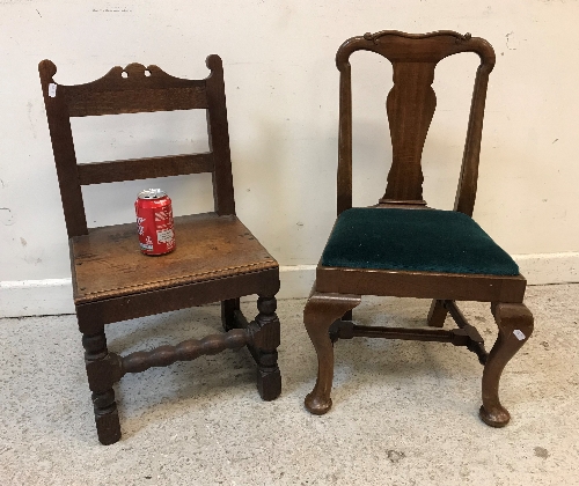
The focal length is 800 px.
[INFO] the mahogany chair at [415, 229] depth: 1.39 metres
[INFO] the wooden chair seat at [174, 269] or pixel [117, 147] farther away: pixel [117, 147]
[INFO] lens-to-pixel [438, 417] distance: 1.43 metres
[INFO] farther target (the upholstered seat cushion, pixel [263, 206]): pixel [263, 206]
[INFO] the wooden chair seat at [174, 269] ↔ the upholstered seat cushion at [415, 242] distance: 0.41 metres
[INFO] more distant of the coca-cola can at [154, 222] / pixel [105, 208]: pixel [105, 208]
